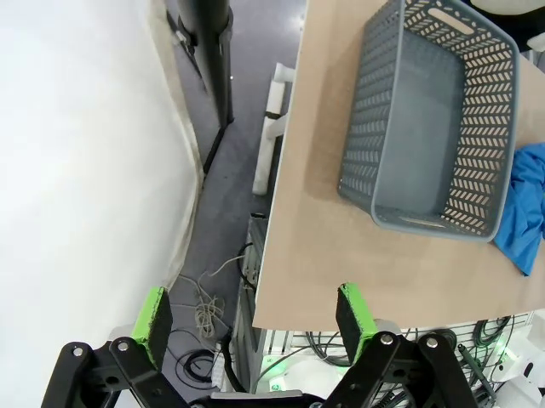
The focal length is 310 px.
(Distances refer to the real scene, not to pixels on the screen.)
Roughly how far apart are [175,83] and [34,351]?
1.115m

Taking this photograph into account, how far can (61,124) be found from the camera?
13.05 inches

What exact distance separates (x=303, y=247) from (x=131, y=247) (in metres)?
0.365

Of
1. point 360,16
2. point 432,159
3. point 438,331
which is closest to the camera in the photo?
point 360,16

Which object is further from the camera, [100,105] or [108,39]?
[108,39]

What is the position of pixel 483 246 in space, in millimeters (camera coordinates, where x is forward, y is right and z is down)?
(506, 417, 79)

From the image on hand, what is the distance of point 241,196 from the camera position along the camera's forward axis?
131.0 cm

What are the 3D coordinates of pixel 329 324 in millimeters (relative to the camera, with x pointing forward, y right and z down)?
(475, 94, 194)

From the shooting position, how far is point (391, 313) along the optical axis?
493 mm

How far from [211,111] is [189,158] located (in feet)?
0.771

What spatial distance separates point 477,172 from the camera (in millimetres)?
398

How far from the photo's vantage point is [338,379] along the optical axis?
2.097 feet

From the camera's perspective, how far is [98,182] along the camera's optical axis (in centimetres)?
42.7

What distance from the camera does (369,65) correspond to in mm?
362

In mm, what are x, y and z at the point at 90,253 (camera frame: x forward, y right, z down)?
(411, -276, 72)

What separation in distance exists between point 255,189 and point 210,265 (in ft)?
1.321

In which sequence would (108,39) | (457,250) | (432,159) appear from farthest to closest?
1. (108,39)
2. (457,250)
3. (432,159)

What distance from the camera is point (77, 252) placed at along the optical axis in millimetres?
374

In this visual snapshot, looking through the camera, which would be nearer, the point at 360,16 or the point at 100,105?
the point at 360,16

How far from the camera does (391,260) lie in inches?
18.58

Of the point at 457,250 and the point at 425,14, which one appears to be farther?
the point at 457,250

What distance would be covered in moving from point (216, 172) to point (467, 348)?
115.8cm

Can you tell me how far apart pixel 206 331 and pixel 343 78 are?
132.6 centimetres
